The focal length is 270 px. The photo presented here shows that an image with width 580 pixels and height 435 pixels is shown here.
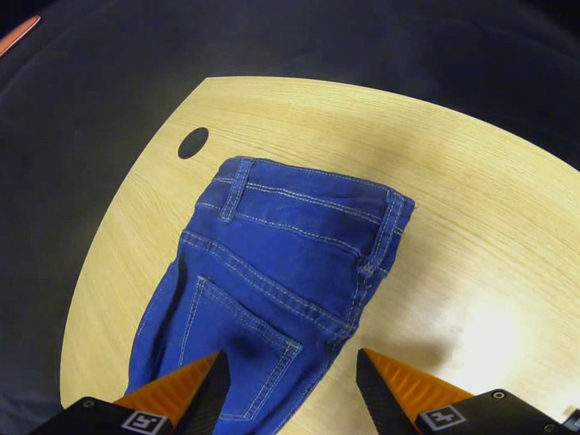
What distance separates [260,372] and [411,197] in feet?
0.624

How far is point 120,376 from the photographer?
241 mm

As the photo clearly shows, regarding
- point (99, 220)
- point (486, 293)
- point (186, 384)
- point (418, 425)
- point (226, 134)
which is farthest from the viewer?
point (99, 220)

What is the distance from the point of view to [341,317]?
16.2cm

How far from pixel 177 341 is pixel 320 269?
157 mm

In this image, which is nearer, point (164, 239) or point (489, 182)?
point (489, 182)

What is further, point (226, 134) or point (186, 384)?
point (226, 134)

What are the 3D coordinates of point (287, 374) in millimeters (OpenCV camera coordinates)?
(-1, 125, 154)

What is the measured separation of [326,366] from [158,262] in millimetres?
228

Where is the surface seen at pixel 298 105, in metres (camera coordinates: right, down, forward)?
(0.011, -0.150, 0.282)

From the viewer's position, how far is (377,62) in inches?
18.93

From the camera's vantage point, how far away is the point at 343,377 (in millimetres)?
148

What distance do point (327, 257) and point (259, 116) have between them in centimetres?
22.2

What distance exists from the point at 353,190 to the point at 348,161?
0.042 m

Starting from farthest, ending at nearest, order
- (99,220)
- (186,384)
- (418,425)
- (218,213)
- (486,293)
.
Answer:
(99,220)
(218,213)
(486,293)
(186,384)
(418,425)

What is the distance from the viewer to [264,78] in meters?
0.344

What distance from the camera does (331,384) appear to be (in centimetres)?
14.9

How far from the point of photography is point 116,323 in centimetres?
27.8

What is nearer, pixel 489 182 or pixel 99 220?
pixel 489 182

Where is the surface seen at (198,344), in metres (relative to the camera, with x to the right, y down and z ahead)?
(-0.081, 0.124, 0.192)

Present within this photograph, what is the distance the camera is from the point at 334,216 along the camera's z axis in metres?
0.193

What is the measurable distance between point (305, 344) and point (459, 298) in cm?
11.4

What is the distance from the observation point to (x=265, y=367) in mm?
161
